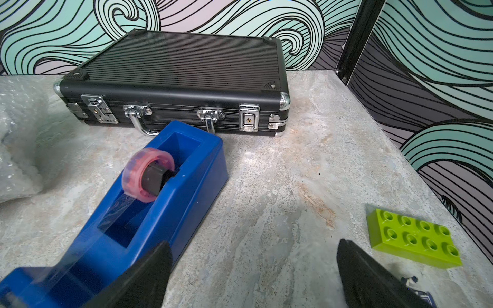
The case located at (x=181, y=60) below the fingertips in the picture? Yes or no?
no
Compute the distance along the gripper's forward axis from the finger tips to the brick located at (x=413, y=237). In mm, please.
approximately 51 millimetres
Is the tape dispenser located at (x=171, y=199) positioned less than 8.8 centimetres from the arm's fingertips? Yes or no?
yes
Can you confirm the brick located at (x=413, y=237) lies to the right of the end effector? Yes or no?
yes
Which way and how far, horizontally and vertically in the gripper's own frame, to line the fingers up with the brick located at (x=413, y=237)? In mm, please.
right 154 millimetres and down 52 millimetres
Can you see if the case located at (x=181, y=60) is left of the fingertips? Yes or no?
yes
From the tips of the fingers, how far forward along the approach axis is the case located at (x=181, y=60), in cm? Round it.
approximately 24 centimetres
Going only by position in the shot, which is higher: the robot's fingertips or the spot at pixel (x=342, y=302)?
the robot's fingertips
